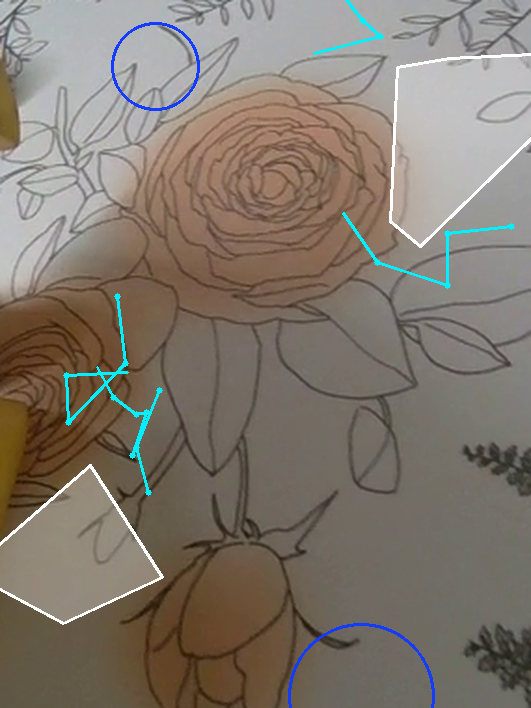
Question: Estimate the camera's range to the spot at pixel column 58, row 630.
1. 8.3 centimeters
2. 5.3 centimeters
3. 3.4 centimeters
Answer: 1

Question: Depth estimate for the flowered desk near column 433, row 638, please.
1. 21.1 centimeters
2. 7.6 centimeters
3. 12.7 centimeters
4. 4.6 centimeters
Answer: 2

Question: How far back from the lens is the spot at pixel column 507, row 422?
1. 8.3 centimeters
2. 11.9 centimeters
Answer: 1

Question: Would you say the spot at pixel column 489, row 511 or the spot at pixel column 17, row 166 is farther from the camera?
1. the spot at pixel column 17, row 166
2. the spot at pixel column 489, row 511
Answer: 1

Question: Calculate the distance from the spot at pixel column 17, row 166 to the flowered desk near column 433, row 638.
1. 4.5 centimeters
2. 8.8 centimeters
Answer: 2

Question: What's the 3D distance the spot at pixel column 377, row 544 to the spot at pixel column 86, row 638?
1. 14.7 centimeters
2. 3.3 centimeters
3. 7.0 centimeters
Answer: 2

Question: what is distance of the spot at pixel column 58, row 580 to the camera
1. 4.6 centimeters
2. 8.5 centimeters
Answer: 2

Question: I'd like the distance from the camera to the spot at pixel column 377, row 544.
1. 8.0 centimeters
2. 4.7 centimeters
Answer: 1

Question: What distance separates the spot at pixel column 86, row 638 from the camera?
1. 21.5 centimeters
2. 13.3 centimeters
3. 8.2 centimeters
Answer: 3

